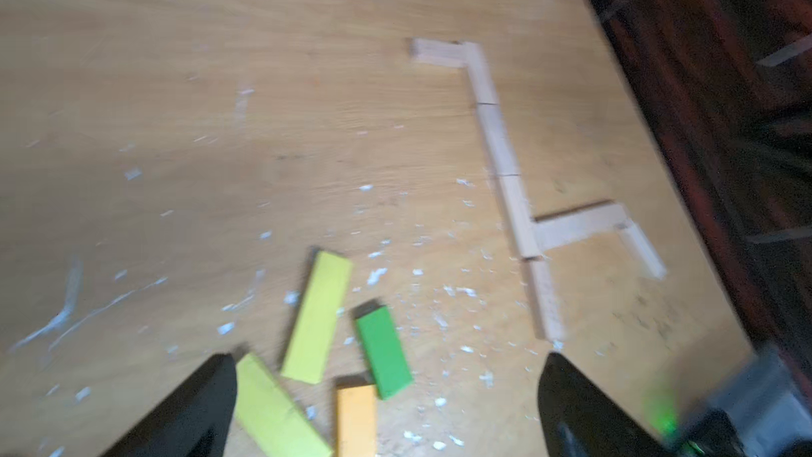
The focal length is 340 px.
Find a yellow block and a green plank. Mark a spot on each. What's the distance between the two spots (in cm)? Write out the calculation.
Yellow block: at (356, 398), depth ≈ 25.3 cm
Green plank: at (306, 357), depth ≈ 25.0 cm
Difference across the image ≈ 4.8 cm
Depth difference = 25.3 − 25.0 = 0.3 cm
Total distance = √(difference across the image² + depth difference²) = √(4.8² + 0.3²) = 4.8 cm
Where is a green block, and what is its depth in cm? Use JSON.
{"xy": [376, 327], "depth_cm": 27.5}
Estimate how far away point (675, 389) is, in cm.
40.9
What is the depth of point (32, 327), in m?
0.208
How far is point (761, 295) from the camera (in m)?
0.523
